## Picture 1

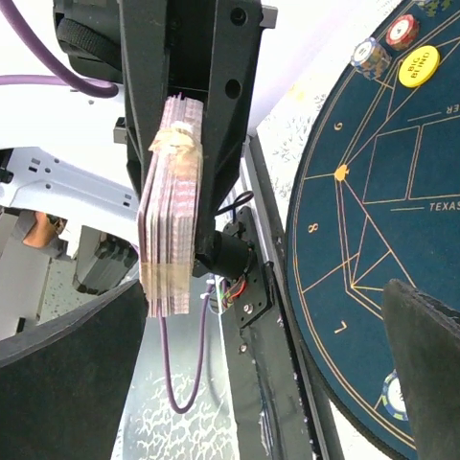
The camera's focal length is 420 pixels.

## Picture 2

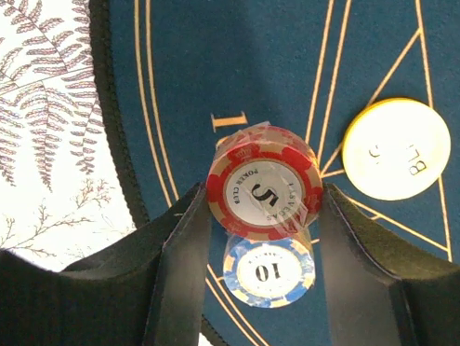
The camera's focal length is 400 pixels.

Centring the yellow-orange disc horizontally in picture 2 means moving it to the left.
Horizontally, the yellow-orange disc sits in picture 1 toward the right.
